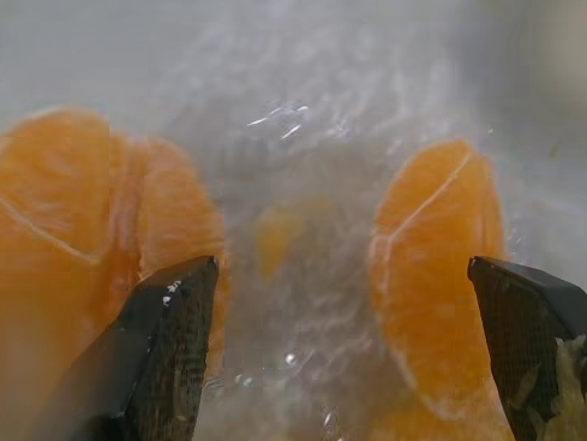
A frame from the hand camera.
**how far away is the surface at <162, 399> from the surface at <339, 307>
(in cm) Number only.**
5.5

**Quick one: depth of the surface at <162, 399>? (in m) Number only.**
0.068

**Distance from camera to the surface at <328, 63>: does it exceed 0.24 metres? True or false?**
False.

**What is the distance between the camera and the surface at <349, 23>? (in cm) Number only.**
13.3

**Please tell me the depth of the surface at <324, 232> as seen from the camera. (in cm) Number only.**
11.7

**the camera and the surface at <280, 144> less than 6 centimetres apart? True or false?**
False.

